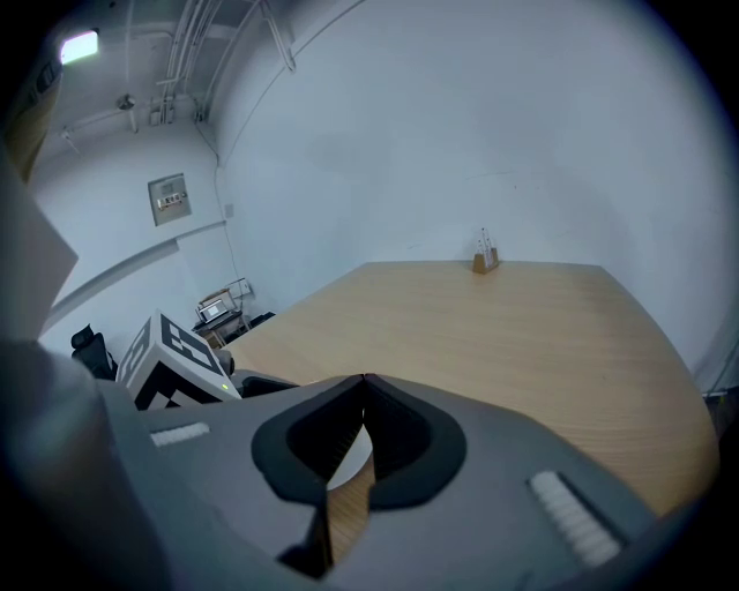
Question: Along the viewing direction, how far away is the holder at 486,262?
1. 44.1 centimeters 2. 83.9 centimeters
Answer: 1

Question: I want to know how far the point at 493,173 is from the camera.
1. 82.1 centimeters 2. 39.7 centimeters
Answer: 2

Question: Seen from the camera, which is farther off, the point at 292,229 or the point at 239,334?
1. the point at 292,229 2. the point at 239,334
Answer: 2

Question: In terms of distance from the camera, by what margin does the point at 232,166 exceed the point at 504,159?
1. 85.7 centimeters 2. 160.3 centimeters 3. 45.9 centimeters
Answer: 1

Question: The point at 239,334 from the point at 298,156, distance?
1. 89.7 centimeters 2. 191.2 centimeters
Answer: 2

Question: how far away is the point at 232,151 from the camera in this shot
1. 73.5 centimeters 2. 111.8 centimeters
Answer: 2

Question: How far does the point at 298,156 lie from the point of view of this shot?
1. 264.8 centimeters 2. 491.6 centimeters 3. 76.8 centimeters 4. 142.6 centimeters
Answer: 3

